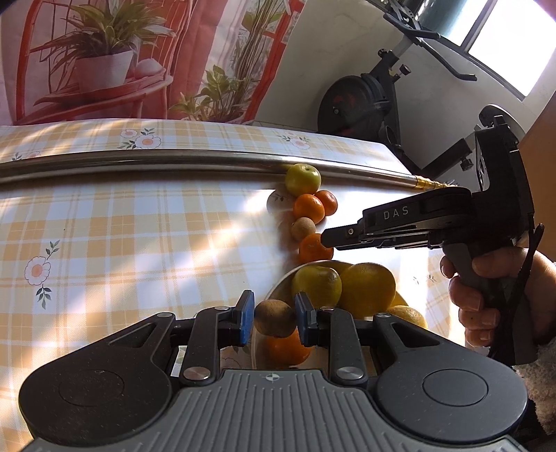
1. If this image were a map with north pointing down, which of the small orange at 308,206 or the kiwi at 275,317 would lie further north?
the kiwi
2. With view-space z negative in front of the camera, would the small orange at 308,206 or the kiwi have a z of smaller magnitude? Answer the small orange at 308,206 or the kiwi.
the kiwi
